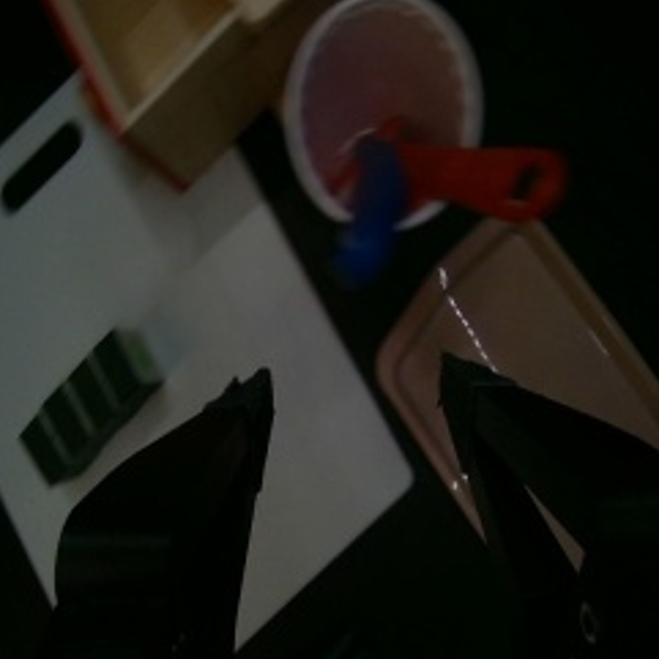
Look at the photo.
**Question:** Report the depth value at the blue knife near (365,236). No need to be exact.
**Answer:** The depth is 229 millimetres.

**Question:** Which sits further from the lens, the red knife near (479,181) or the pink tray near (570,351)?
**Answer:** The pink tray is the farther one.

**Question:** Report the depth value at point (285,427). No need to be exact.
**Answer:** Around 324 millimetres.

